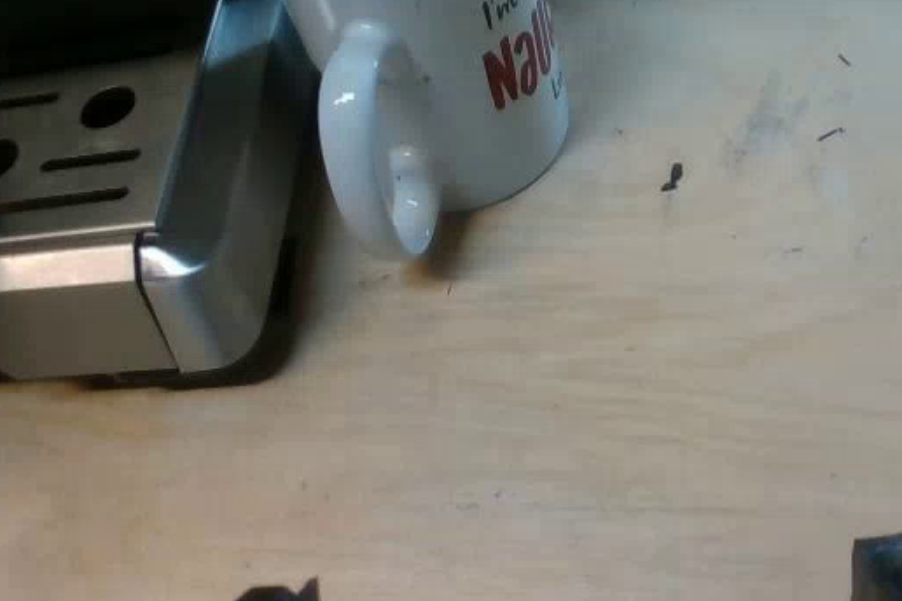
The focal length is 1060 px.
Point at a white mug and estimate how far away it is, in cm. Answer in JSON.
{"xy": [432, 51], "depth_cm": 31.6}
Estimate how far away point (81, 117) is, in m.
0.349
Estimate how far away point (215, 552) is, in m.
0.320
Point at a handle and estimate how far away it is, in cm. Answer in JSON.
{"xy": [390, 221], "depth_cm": 32.4}
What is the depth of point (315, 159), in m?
0.400
